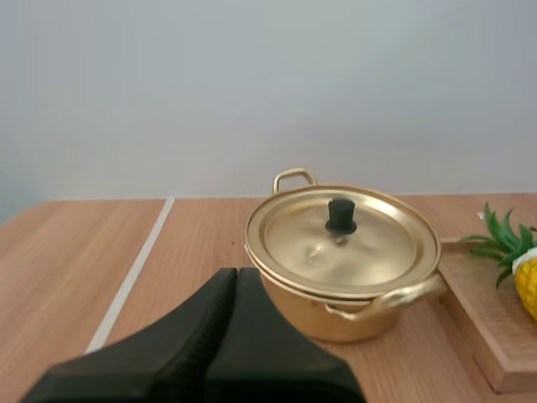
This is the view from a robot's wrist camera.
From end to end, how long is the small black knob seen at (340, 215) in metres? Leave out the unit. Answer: 0.032
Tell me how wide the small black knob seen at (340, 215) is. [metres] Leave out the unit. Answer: 0.020
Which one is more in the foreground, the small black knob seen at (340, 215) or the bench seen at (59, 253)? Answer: small black knob
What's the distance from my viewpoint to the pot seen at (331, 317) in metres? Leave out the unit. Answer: 0.246
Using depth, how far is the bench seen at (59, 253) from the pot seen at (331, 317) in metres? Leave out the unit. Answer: 0.335
